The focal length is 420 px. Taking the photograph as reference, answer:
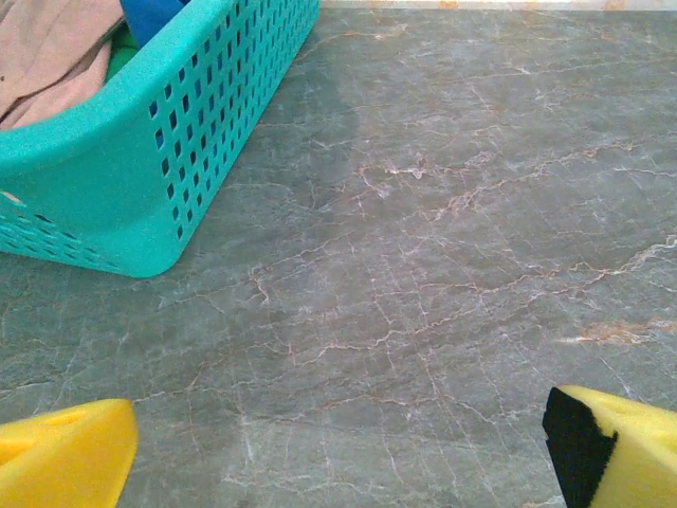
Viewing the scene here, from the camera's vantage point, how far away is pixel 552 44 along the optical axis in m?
0.316

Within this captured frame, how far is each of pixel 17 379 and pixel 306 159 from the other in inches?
6.91

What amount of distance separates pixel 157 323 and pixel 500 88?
261mm

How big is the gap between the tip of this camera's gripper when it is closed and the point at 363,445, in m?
0.066

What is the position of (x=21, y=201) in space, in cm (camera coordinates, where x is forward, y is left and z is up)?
(12.9, 9.8, 1.7)

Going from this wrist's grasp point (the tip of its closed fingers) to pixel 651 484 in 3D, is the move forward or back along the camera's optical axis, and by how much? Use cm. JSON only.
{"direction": "back", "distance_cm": 3.0}

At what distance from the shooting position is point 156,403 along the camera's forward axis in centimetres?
16.3

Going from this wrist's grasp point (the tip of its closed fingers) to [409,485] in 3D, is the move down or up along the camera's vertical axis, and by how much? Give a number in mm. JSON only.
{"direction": "down", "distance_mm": 44}

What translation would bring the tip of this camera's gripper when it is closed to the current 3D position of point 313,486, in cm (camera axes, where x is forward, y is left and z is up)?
(4.9, 0.8, -4.5)

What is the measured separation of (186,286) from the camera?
19.6 cm

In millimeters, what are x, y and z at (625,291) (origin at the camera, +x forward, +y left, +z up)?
(183, -130, -16)

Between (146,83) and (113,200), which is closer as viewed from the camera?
(146,83)

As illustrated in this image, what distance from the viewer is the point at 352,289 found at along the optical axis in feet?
0.625

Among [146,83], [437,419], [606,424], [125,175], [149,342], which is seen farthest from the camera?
[149,342]

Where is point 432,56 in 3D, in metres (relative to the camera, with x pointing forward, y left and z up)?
(0.314, -0.075, 0.150)

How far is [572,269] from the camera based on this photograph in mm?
191

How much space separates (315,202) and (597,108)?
0.195 metres

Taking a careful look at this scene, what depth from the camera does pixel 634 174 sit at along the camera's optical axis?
0.746 feet

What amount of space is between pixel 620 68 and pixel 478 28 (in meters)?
0.110

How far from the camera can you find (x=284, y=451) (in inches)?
5.90

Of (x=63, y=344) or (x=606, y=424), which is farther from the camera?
(x=63, y=344)

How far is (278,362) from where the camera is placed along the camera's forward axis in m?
0.171

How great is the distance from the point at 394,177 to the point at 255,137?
93 mm

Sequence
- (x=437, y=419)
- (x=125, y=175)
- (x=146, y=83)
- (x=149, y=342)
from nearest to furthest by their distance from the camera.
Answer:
(x=146, y=83) < (x=125, y=175) < (x=437, y=419) < (x=149, y=342)

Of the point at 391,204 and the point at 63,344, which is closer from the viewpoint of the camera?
the point at 63,344

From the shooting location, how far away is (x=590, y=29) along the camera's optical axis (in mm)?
328

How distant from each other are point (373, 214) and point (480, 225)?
54 millimetres
